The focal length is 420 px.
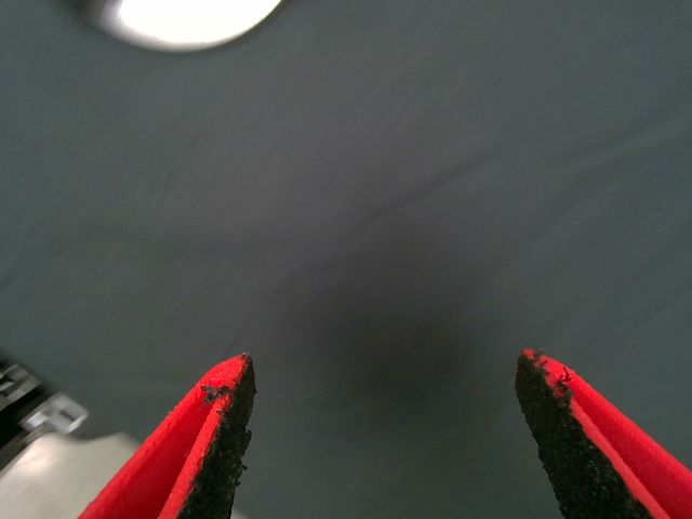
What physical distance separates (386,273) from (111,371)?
0.17 metres

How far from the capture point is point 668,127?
0.22 metres

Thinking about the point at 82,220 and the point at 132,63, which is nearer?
the point at 132,63

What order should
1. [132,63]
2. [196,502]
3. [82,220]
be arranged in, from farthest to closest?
[82,220] > [132,63] > [196,502]

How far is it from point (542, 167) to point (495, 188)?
27 millimetres

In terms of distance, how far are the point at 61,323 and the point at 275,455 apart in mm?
149

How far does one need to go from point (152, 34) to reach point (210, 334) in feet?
0.51

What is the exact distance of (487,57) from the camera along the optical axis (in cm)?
20.4

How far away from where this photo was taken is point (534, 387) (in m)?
0.09

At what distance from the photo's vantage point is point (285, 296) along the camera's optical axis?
0.771 feet

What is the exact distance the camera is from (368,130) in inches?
8.36

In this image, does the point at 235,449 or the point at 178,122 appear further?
the point at 178,122

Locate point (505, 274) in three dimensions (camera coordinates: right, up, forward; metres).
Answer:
(0.088, -0.004, 0.236)

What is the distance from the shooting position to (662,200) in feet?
0.74

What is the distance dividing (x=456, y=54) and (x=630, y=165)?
112 mm

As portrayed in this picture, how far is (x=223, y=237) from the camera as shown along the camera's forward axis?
22.5cm

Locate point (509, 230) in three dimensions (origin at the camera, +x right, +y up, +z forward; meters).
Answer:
(0.088, 0.020, 0.229)

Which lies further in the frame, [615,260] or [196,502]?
[615,260]

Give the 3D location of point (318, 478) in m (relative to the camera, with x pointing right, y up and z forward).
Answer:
(-0.020, -0.137, 0.269)

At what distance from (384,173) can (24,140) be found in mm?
182

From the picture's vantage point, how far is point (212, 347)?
0.24 meters

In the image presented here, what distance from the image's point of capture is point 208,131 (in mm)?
209

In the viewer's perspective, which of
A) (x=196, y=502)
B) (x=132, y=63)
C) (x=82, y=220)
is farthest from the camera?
(x=82, y=220)
